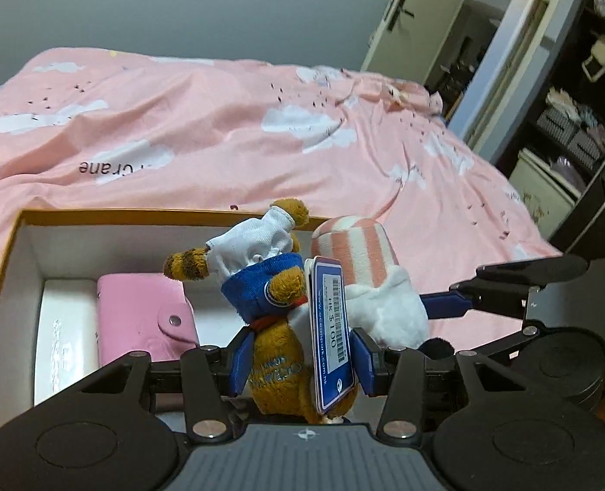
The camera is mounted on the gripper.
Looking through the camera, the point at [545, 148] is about 162 cm away.
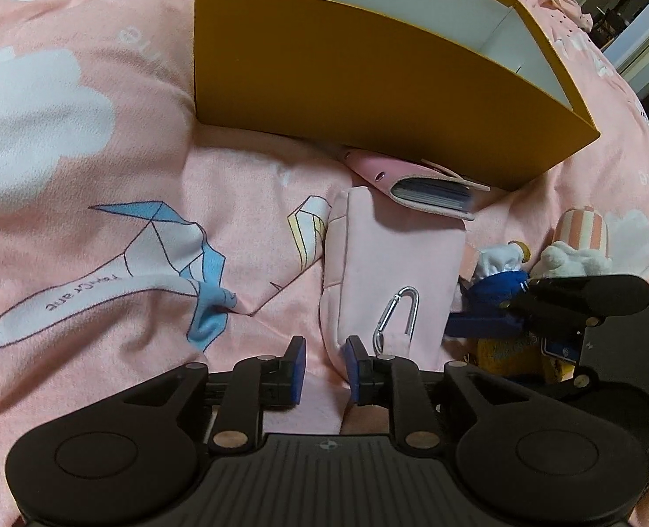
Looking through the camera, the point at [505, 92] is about 16 cm away.
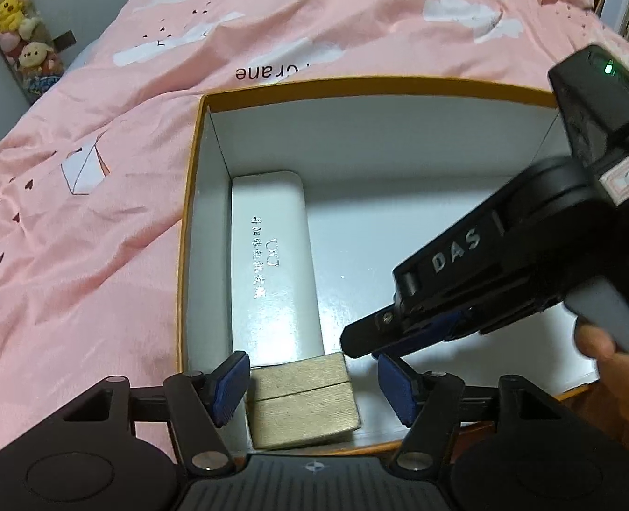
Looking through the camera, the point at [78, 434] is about 6 cm away.
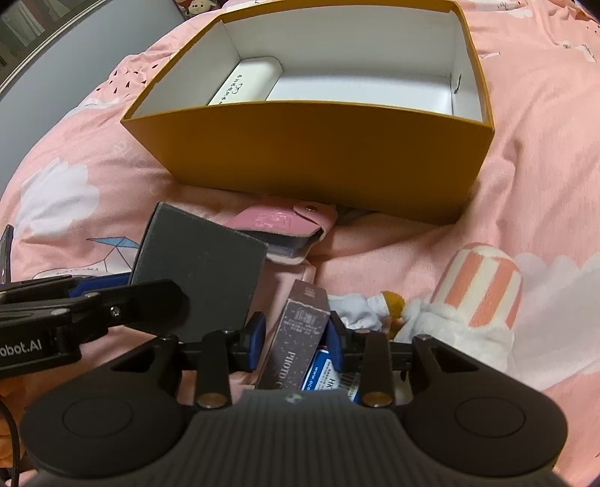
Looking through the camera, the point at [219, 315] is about 15 cm away.
